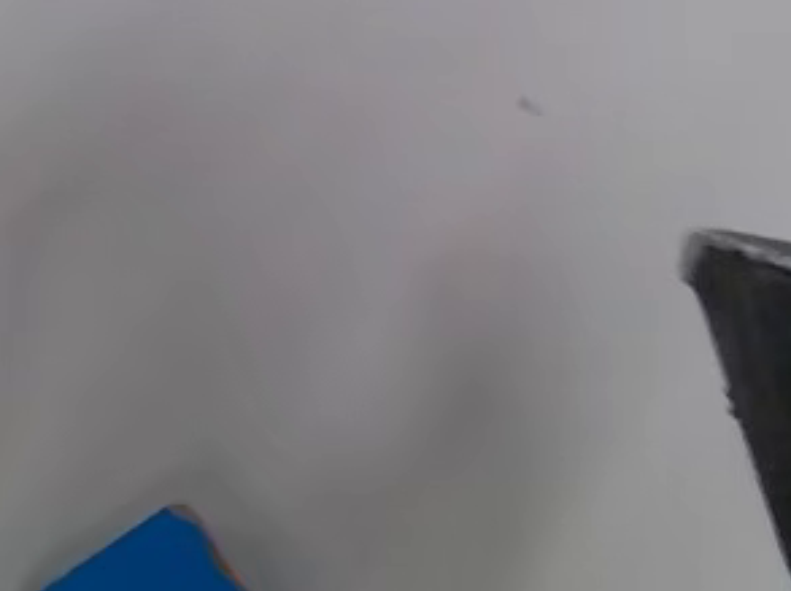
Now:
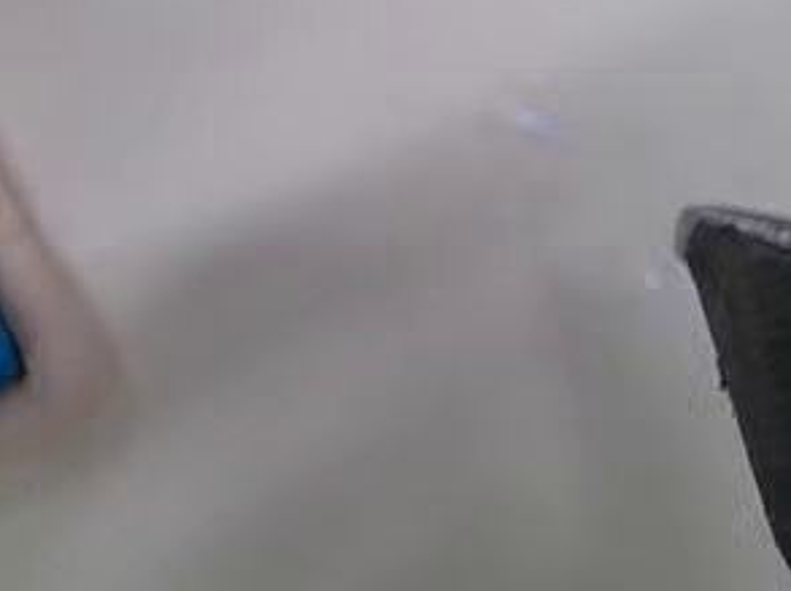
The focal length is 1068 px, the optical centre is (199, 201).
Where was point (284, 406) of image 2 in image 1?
out of view
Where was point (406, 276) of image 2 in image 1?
out of view
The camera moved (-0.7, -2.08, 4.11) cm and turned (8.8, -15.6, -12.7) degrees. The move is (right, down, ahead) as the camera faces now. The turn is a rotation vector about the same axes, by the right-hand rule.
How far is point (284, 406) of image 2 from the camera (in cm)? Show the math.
Match in image 1: out of view, so can't triangulate
Depth ≈ 14.5 cm
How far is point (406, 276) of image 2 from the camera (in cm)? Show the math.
Match in image 1: out of view, so can't triangulate
Depth ≈ 15.7 cm
